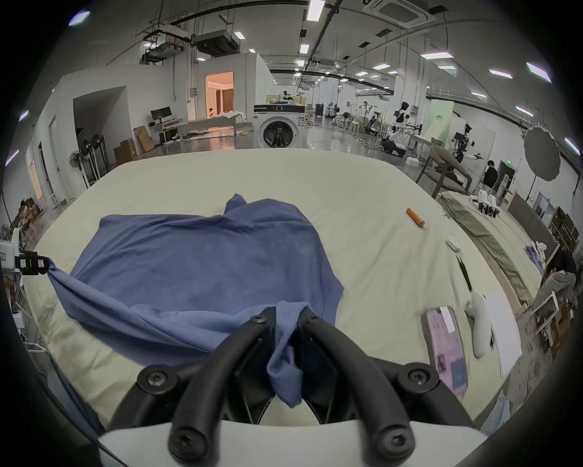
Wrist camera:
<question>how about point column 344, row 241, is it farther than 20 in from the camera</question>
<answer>no</answer>
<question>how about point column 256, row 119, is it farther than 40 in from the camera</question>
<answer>yes</answer>
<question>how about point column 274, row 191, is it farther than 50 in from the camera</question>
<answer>no</answer>
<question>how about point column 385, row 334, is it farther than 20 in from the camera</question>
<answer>no</answer>
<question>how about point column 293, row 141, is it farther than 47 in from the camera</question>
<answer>yes</answer>
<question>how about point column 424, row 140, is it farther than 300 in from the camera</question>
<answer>no</answer>
